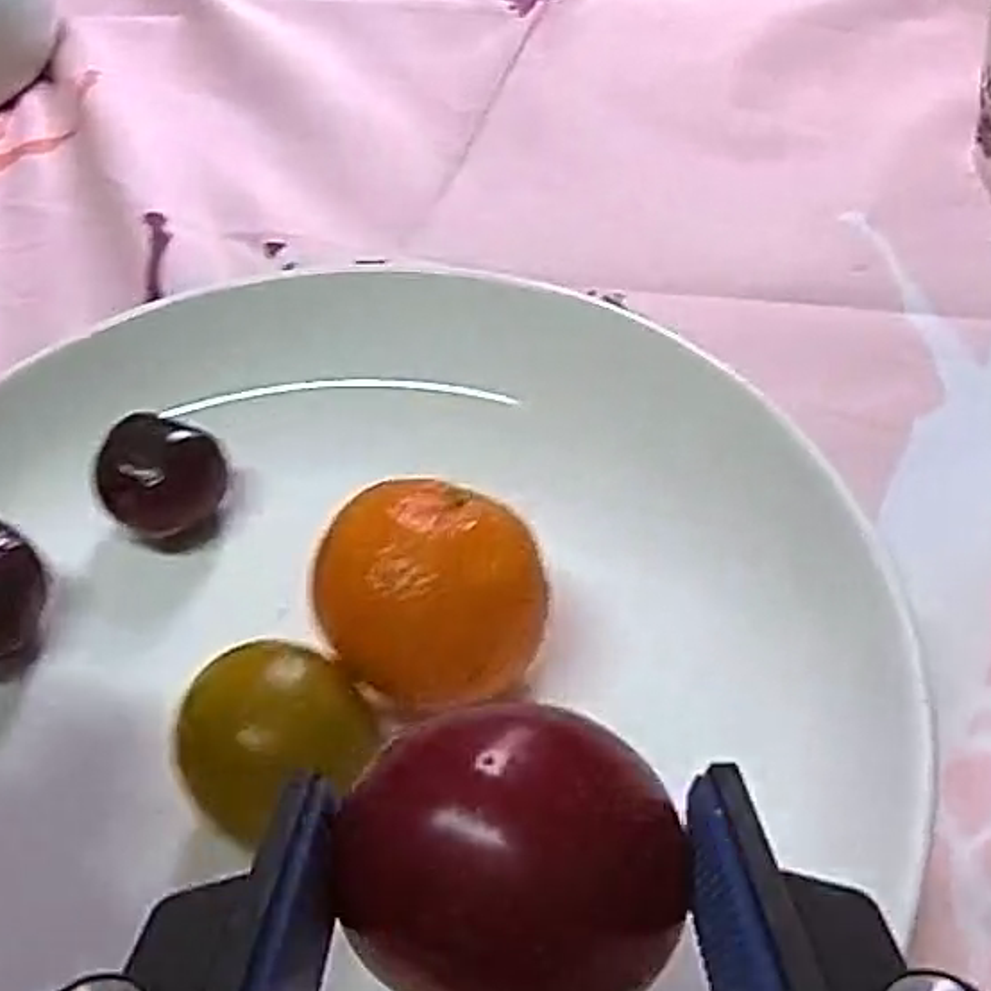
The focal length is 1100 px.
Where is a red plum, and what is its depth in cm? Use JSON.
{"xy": [514, 870], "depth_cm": 10.4}
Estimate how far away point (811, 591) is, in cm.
21.5
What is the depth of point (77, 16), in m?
0.511
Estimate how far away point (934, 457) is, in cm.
26.5
